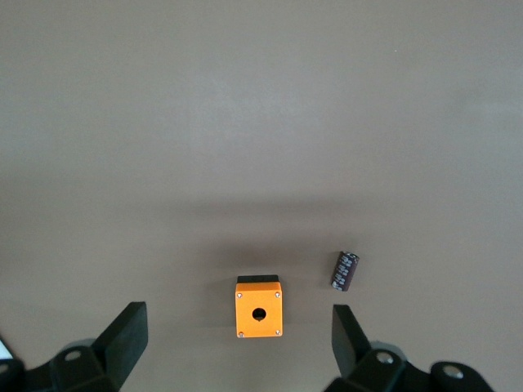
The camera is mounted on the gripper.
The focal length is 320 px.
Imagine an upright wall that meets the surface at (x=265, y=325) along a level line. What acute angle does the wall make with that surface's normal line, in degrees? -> 3
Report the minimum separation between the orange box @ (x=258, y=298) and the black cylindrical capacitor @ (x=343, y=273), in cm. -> 9
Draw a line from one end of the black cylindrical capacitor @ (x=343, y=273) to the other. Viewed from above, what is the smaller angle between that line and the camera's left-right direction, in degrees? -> 72
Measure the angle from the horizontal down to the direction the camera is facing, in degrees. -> 81
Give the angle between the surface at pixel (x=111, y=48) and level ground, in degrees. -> 0
